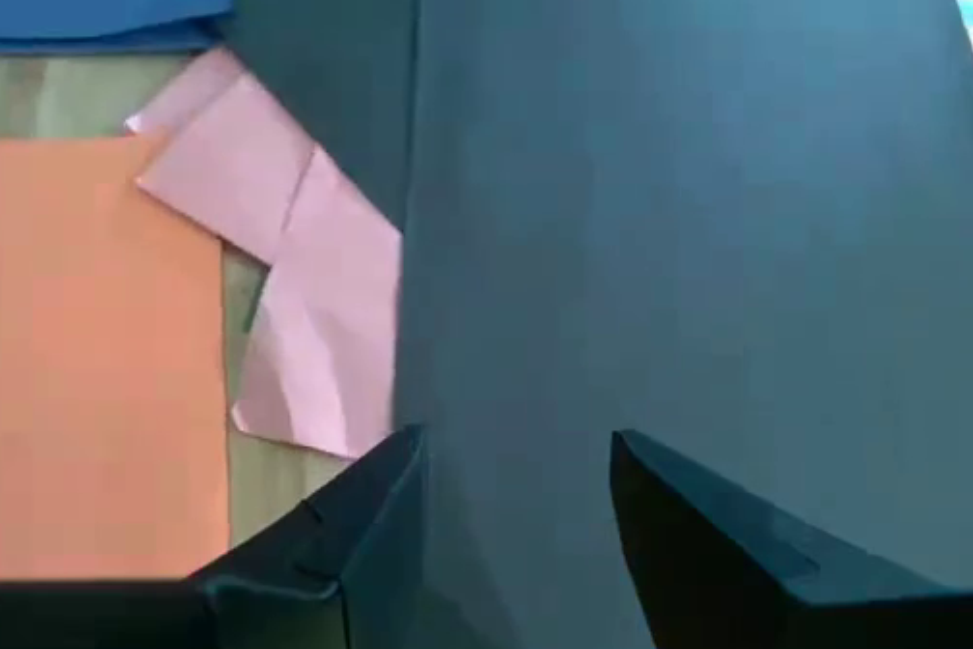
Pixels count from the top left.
Is the fingertip distance to the grey sheet at 695,250 shorter than 0.068 m? Answer: no
What's the horizontal offset of the orange sheet at 31,346 from the tool tip in this view? Answer: That's 0.125 m left.
Estimate the sideways and vertical offset of the creased pink sheet at 302,288 from the gripper's line of sight. Answer: Just 0.058 m left and 0.008 m up.
I'd like the distance from the camera to the creased pink sheet at 302,288. Answer: The creased pink sheet at 302,288 sits about 0.181 m away.
How far should the end effector advance along its axis to be level with the orange sheet at 31,346? Answer: Approx. 0.056 m.
